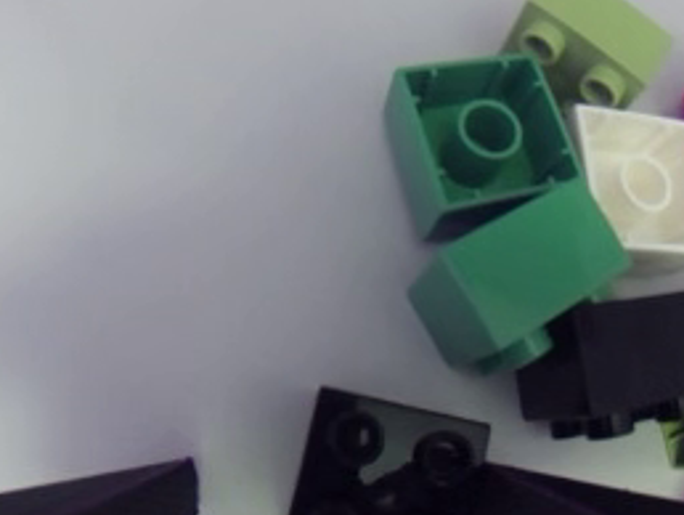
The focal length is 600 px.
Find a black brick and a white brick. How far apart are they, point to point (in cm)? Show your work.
Black brick: pixel (385, 489), depth ≈ 9.8 cm
White brick: pixel (642, 173), depth ≈ 11.4 cm
Difference in the image plane ≈ 8.2 cm
Depth difference = 11.4 - 9.8 = 1.6 cm
Straight-line distance = √(difference in the image plane² + depth difference²) = √(8.2² + 1.6²) = 8.4 cm
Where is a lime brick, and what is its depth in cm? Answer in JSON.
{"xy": [592, 30], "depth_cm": 10.8}
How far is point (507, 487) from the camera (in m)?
0.088
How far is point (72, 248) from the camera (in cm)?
12.3
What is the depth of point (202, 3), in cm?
13.7
